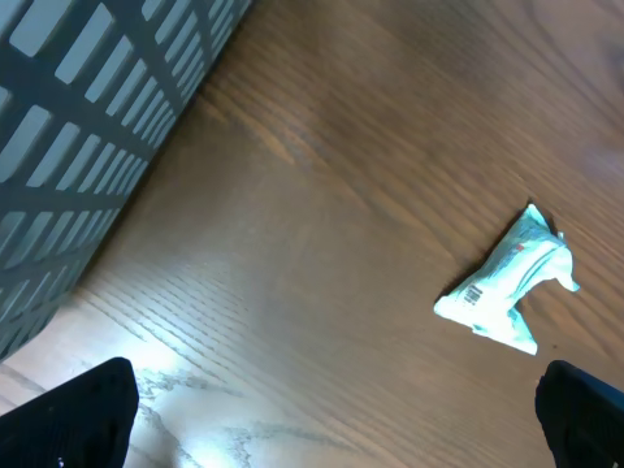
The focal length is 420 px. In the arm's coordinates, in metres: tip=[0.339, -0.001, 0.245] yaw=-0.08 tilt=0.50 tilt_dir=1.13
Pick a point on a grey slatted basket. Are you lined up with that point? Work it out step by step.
Grey slatted basket: at (47, 135)
Going straight down, the gripper lands at: (274, 278)
Error right in the picture ≈ -0.087 m
Error up in the picture ≈ 0.067 m
Picture right, in the arm's axes = (cos(yaw), sin(yaw)) = (cos(-0.08), sin(-0.08)) = (0.997, -0.080)
Picture up, in the arm's axes = (-sin(yaw), cos(yaw)) = (0.080, 0.997)
Move = error right × picture right + error up × picture up = -0.087 × (0.997, -0.080) + 0.067 × (0.080, 0.997) = (-0.081, 0.074) m
Goal = tip + move = (0.339, -0.001) + (-0.081, 0.074) = (0.258, 0.073) m
Length of the move = √((-0.081)² + 0.074²) = 0.110 m
Lined up (within 0.02 m)? 0.110 ≥ 0.02, so no
